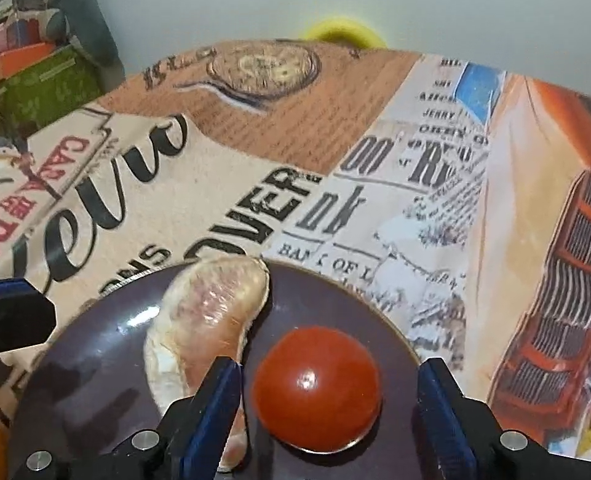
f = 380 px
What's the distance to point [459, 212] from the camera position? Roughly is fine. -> The camera is 9 in from point [459, 212].
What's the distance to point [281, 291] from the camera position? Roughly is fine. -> The camera is 7 in from point [281, 291].
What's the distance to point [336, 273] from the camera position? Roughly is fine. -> The camera is 9 in from point [336, 273].
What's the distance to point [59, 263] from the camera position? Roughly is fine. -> The camera is 9 in from point [59, 263].
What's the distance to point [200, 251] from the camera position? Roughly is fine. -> The camera is 9 in from point [200, 251].
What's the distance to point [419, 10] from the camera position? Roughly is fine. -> The camera is 37 in from point [419, 10].
